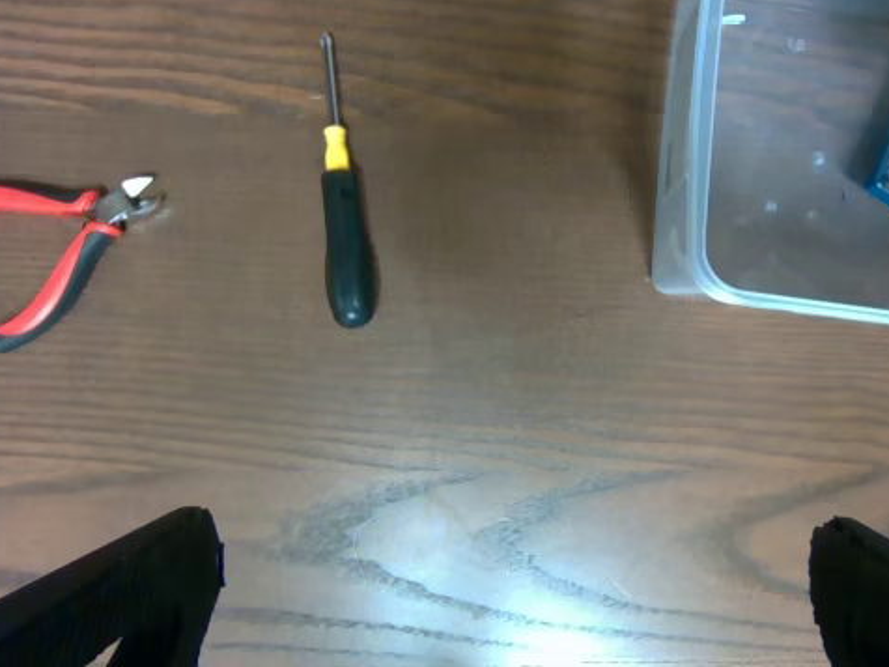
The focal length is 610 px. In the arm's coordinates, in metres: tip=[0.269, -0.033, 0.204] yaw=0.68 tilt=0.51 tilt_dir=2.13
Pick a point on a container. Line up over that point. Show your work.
Container: at (794, 62)
Where the gripper would land: (485, 420)
Error right in the image ≈ 0.163 m
Error up in the image ≈ 0.192 m
Image right, in the arm's axes = (cos(yaw), sin(yaw)) = (cos(0.68), sin(0.68)) = (0.778, 0.629)
Image up, in the arm's axes = (-sin(yaw), cos(yaw)) = (-0.629, 0.778)
Move = error right × image right + error up × image up = 0.163 × (0.778, 0.629) + 0.192 × (-0.629, 0.778) = (0.006, 0.252) m
New position = tip + move = (0.269, -0.033) + (0.006, 0.252) = (0.275, 0.219) m
Distance to move = √(0.006² + 0.252²) = 0.252 m
Lined up before the move (within 0.02 m)? 0.252 ≥ 0.02, so no
